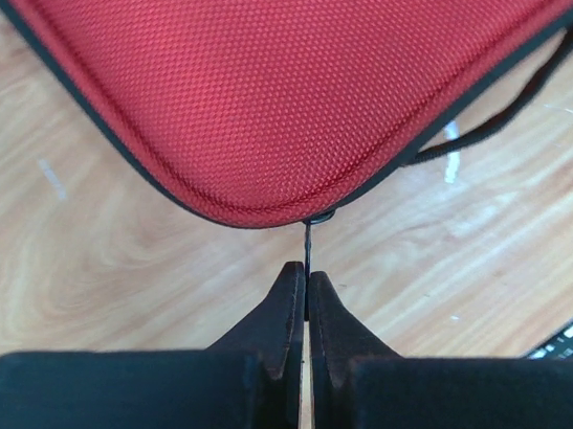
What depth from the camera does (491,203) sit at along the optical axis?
222mm

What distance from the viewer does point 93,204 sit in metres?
0.223

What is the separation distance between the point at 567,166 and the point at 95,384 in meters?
0.246

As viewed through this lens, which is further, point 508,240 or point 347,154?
point 508,240

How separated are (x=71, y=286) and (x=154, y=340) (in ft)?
0.158

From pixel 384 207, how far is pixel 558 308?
0.105 meters

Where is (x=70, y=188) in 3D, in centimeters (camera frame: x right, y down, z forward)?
(-10.4, -1.2, 22.3)

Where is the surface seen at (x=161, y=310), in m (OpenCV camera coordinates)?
(-0.061, 0.047, 0.225)

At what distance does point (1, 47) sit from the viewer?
22.0cm

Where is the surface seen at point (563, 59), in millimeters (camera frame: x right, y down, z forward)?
(136, -77, 216)

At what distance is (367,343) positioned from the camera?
0.281 feet

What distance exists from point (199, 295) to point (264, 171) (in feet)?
0.408

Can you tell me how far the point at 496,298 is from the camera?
0.224 m

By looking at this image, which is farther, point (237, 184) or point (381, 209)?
point (381, 209)

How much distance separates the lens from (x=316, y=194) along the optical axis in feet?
0.382

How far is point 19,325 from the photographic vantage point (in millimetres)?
226

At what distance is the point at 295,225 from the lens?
22.3cm

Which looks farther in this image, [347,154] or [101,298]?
[101,298]

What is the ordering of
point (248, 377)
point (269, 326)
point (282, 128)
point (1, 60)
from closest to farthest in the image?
point (248, 377) < point (269, 326) < point (282, 128) < point (1, 60)

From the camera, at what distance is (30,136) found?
22.2 cm

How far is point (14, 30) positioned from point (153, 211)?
0.350 feet

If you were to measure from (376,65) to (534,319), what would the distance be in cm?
17.9

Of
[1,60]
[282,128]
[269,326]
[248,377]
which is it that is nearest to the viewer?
[248,377]
